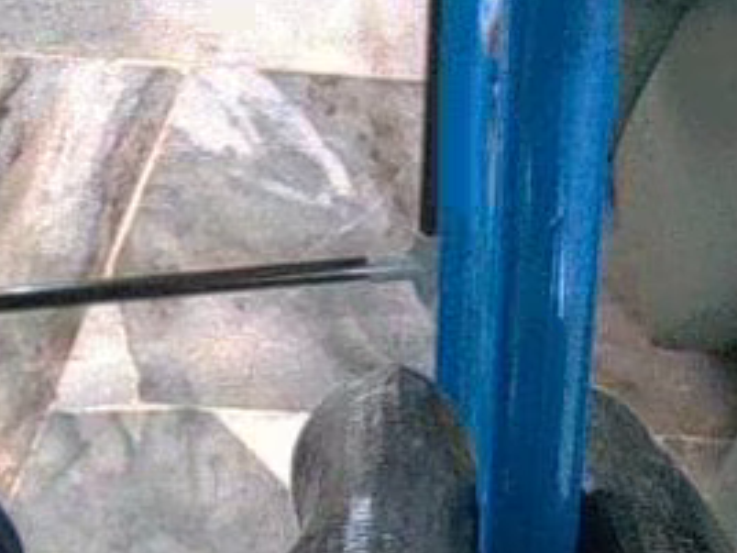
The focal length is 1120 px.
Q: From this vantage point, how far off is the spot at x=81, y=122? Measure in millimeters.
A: Around 916 mm.
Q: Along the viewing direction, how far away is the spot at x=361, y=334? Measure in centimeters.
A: Around 85.5 cm.
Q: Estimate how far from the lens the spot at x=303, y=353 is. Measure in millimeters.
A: Around 847 mm.
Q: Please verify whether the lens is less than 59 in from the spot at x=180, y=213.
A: Yes.
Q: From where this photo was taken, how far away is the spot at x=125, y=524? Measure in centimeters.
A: Around 78.6 cm.
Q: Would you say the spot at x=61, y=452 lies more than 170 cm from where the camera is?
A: No.
